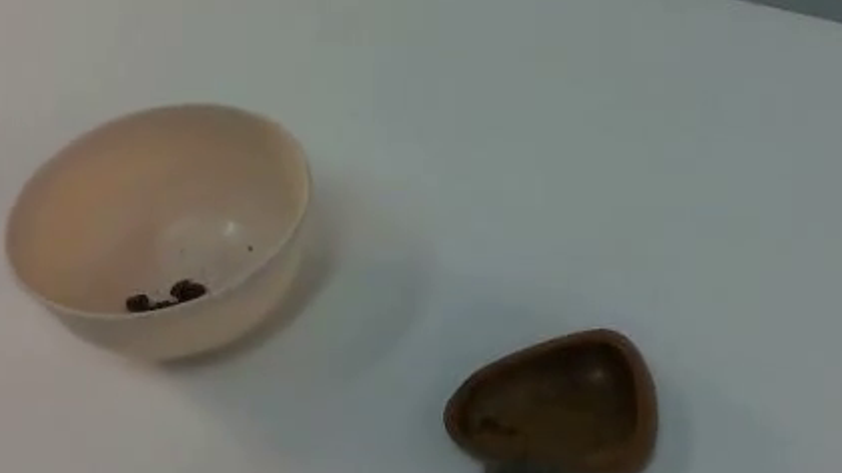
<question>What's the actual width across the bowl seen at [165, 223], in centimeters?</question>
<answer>14.1 cm</answer>
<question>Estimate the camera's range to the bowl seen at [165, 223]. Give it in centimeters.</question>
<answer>65.9 cm</answer>
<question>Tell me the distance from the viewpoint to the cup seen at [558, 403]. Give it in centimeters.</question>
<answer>55.6 cm</answer>
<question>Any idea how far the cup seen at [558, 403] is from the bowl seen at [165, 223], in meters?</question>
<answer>0.245 m</answer>
